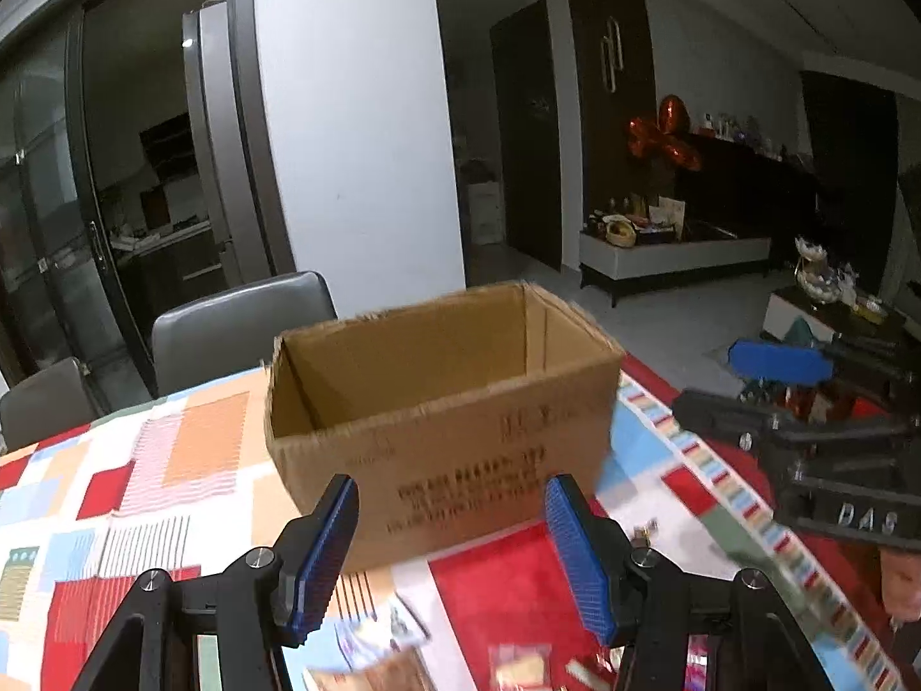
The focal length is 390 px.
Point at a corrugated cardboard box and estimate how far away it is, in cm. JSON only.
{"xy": [451, 404], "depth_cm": 21.7}
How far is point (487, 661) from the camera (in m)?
0.223
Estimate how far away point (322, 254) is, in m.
1.245
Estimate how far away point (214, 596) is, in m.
0.064
